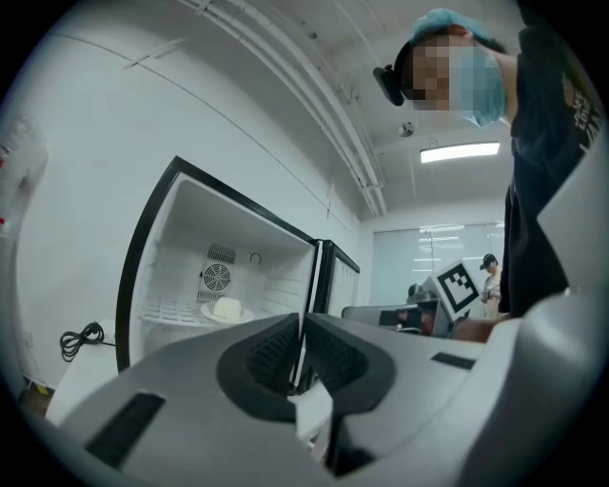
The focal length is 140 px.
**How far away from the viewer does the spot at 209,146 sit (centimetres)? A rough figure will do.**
74 centimetres.

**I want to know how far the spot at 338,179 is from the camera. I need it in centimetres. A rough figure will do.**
224 centimetres.

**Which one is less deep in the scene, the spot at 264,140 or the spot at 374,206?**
The spot at 264,140.

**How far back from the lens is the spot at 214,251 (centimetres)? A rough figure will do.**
39 centimetres.

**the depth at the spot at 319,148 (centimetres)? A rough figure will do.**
181 centimetres.

